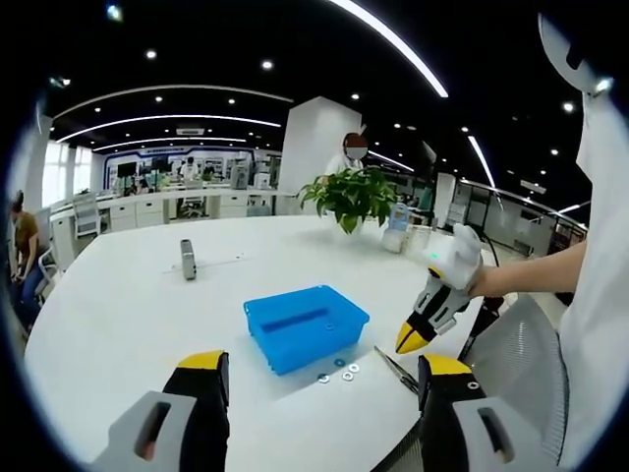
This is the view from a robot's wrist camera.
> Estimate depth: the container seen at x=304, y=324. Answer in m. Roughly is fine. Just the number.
0.3
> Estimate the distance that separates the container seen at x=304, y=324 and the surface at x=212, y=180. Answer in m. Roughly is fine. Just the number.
5.0
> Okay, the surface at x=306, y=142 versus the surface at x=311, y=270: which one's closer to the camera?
surface at x=311, y=270
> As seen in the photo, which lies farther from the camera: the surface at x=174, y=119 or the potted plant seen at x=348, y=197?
surface at x=174, y=119
